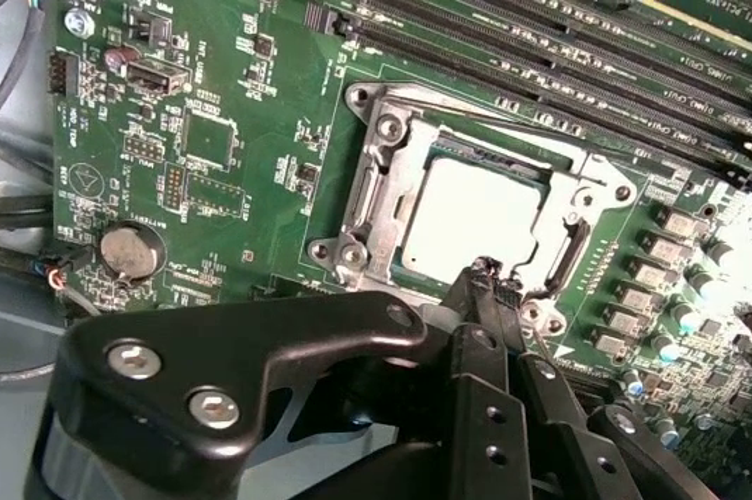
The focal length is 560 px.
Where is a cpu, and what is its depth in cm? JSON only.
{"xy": [474, 221], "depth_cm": 19.0}
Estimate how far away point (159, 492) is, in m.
0.070
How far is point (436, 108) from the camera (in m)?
0.175
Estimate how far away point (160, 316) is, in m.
0.081
